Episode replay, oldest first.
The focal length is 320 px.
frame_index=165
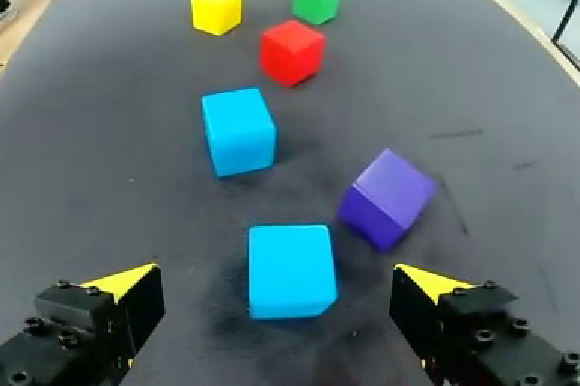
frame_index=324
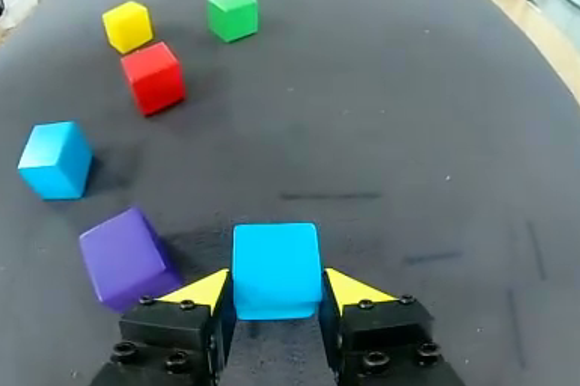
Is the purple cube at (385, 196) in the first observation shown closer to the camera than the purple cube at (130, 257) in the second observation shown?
no

